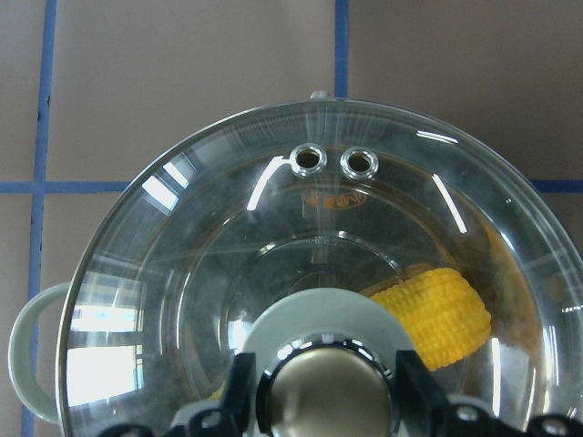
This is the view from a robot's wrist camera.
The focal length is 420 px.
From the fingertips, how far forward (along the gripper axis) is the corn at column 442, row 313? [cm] Approximately 6.6 cm.
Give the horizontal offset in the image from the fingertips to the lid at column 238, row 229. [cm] 4.4 cm left, roughly.
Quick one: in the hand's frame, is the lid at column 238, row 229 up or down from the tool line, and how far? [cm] Move the gripper 4.5 cm up.
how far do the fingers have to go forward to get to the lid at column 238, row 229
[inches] Something like 3.3 in.
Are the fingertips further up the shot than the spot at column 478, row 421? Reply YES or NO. YES.
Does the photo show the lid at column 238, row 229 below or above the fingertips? The lid at column 238, row 229 appears above the fingertips in the photo.
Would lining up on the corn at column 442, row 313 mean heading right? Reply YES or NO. YES
